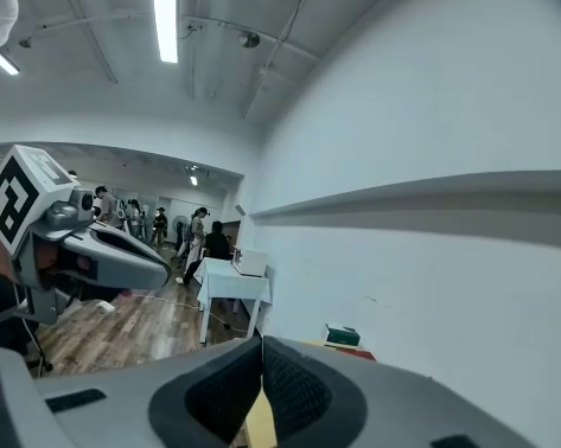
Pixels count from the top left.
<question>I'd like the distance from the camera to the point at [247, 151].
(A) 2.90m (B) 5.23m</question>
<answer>A</answer>
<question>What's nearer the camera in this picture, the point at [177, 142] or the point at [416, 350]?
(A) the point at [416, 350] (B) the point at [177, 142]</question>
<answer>A</answer>
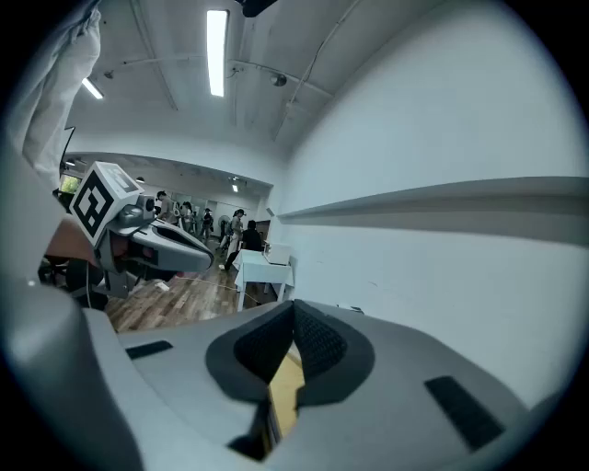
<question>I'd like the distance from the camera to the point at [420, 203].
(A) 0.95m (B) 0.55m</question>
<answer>B</answer>
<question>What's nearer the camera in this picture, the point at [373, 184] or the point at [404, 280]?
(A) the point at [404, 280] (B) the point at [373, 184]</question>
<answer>A</answer>
